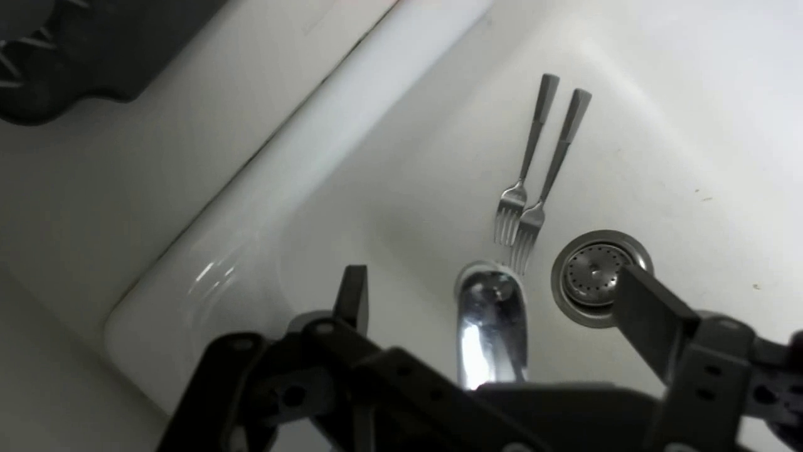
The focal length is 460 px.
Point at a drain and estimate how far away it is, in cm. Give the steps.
Location: (603, 250)
Endpoints: (567, 316), (626, 235)
Span in the image = √((626 - 567)² + (316 - 235)²) = 100 px
Real span ≈ 11.2 cm
Distance = focal length · real span / span in the image = 460 · 11.2 / 100 = 51.5 cm
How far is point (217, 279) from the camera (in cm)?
33.1
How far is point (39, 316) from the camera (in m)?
0.334
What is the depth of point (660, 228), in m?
0.508
